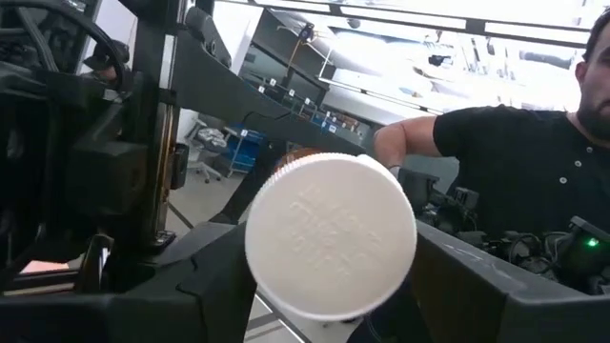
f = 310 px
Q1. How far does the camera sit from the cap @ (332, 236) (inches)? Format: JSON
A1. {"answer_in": 3.5}

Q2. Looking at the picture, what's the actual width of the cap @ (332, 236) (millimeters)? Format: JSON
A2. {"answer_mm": 50}

